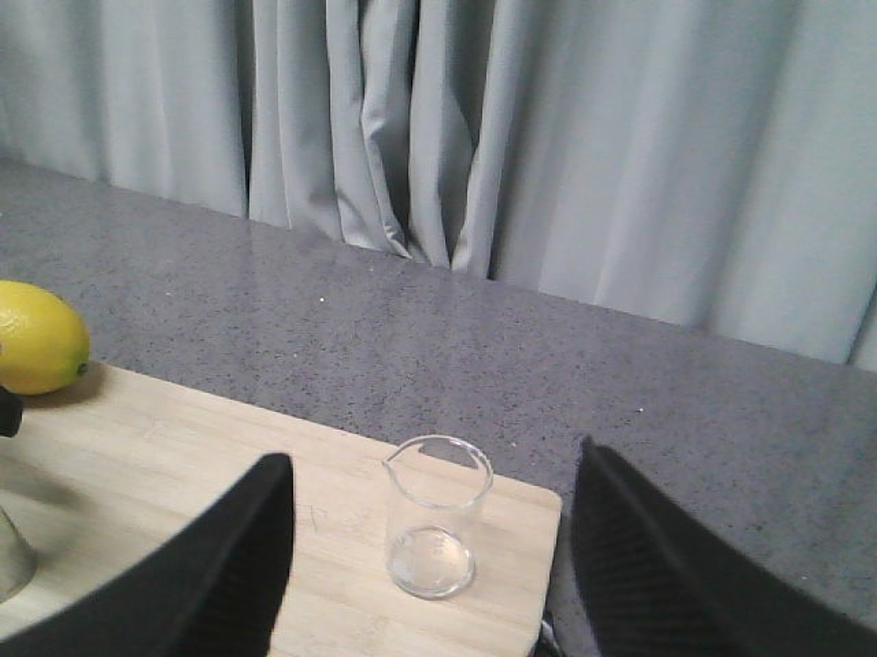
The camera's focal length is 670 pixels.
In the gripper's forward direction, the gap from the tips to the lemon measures twenty-six centimetres.
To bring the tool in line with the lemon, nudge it left.
